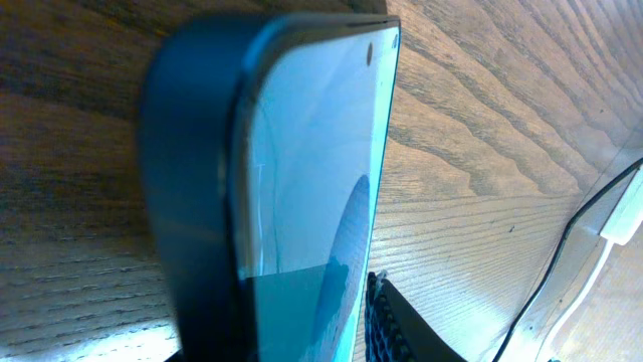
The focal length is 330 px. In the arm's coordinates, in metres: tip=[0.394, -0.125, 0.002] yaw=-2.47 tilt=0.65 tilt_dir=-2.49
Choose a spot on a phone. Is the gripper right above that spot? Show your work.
Phone: at (266, 94)
Spot straight below the gripper: (316, 292)
Error right in the picture: about -0.013 m
Error up in the picture: about 0.059 m
Picture right, in the arm's axes = (cos(yaw), sin(yaw)) = (cos(-2.47), sin(-2.47)) = (-0.783, -0.622)
Picture up, in the arm's axes = (-sin(yaw), cos(yaw)) = (0.622, -0.783)
Move = error right * picture right + error up * picture up = -0.013 * (-0.783, -0.622) + 0.059 * (0.622, -0.783) = (0.047, -0.038) m
Goal = tip + move = (0.394, -0.125) + (0.047, -0.038) = (0.441, -0.163) m
Length of the move = sqrt(0.047^2 + (-0.038)^2) = 0.060 m
Lined up (within 0.02 m)? 0.060 >= 0.02, so no
